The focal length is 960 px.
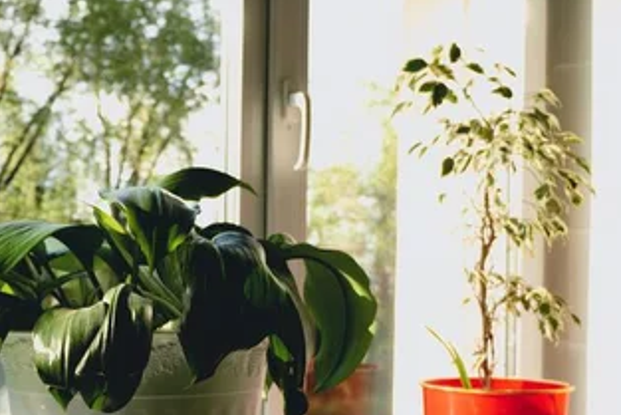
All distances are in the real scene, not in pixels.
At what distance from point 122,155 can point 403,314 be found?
0.65m

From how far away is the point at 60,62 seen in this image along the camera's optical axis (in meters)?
1.28

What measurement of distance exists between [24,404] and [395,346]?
0.92 meters

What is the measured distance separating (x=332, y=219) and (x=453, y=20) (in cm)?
52

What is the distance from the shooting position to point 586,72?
1.92m

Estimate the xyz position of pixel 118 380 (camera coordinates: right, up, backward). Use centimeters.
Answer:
(-17, -15, -82)

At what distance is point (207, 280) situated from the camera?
0.85 metres

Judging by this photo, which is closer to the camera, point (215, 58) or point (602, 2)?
point (215, 58)

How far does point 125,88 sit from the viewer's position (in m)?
1.35

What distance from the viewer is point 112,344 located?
0.81m

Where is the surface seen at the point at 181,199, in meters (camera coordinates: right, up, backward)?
(-0.13, 0.01, -0.96)

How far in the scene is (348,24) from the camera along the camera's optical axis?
5.40ft

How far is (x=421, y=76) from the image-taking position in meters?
1.45

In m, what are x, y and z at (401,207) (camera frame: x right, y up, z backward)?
(0.17, 0.00, -1.75)

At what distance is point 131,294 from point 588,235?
123 cm

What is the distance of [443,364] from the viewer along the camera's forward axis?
180cm

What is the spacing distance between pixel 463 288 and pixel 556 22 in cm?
58

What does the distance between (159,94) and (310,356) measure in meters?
0.51

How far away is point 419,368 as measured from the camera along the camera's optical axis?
177cm

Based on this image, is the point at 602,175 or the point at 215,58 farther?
the point at 602,175

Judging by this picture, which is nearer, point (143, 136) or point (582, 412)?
point (143, 136)
